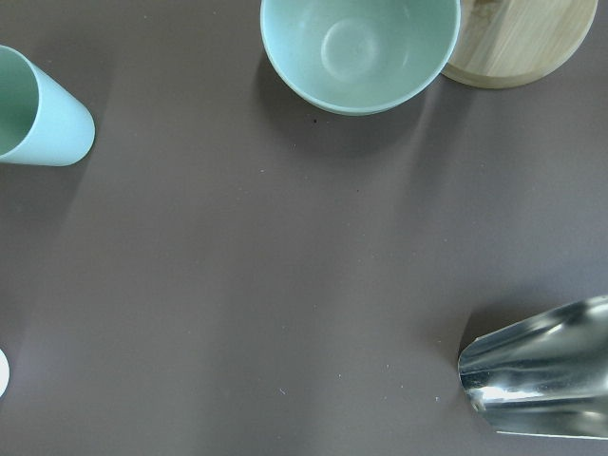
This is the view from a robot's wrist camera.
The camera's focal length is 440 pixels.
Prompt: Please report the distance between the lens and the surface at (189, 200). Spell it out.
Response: Thirty-six centimetres.

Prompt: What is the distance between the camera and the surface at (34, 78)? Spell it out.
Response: Thirty-two centimetres.

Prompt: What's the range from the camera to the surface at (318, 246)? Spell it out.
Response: Thirty-five centimetres.

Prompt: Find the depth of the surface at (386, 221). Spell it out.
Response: Thirty-four centimetres.

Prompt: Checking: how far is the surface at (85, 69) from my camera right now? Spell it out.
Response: Thirty-seven centimetres.

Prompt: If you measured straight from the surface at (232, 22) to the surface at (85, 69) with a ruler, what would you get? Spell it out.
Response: Thirteen centimetres.

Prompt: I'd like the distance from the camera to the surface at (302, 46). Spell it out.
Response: Thirty-four centimetres.

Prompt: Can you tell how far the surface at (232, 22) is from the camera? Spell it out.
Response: Thirty-six centimetres.

